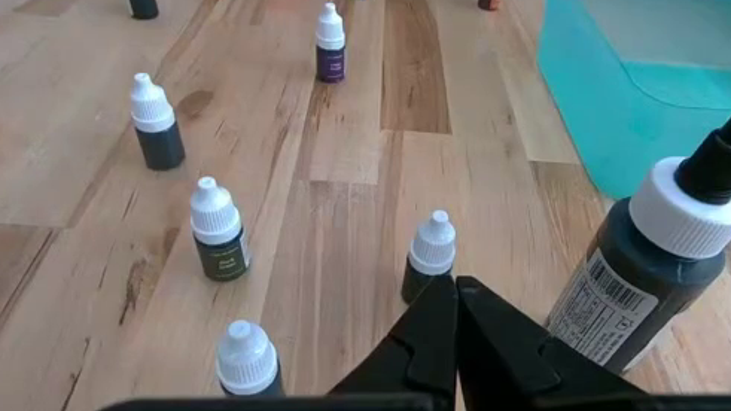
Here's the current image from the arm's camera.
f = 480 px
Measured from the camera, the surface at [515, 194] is 26 cm away.
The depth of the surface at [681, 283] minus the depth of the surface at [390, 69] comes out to -22 cm.
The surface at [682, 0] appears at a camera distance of 33 cm.
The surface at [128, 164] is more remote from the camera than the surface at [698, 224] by 14 cm.
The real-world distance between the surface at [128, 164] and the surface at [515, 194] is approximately 20 cm.
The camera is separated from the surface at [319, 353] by 19 cm.
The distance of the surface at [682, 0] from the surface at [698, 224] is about 31 cm.
